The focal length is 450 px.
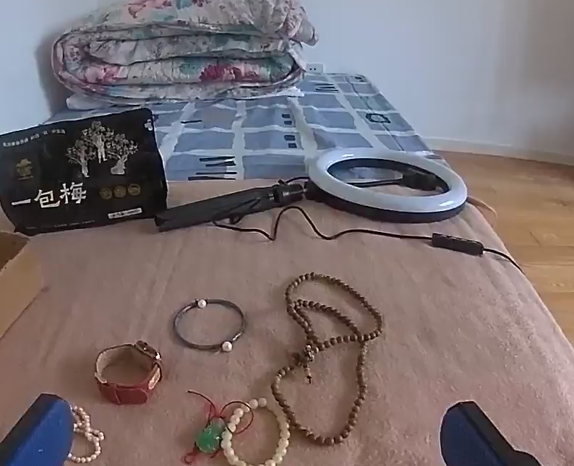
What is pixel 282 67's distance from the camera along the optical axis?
1.194 m

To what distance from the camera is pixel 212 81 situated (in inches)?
46.92

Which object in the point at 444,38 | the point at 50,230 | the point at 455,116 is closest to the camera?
the point at 50,230

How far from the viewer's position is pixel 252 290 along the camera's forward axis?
464 millimetres

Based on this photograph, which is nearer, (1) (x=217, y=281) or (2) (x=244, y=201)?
(1) (x=217, y=281)

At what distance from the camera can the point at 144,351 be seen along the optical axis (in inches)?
14.06

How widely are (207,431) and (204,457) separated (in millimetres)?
21

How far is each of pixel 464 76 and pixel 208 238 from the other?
1544 mm

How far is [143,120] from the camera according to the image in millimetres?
536

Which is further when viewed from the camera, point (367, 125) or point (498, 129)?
point (498, 129)

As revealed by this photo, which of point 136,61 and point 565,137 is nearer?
point 136,61

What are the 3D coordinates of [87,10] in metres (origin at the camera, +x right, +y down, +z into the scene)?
(-0.708, -0.833, 1.360)

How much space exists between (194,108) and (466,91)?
3.830 feet

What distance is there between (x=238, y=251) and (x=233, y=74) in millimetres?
813

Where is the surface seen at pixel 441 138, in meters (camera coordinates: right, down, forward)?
(0.665, -0.412, 1.804)

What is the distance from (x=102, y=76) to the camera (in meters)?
1.124

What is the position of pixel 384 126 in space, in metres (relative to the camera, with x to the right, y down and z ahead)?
(0.238, -0.258, 1.038)

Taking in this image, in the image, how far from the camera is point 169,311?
0.429m

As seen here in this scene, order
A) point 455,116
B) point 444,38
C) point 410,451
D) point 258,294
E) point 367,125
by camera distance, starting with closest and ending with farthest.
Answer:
point 410,451
point 258,294
point 367,125
point 444,38
point 455,116

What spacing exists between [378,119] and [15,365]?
0.989 metres

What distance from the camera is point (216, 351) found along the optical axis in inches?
15.12

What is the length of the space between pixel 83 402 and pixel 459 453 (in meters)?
0.323

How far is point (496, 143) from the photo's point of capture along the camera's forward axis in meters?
1.807
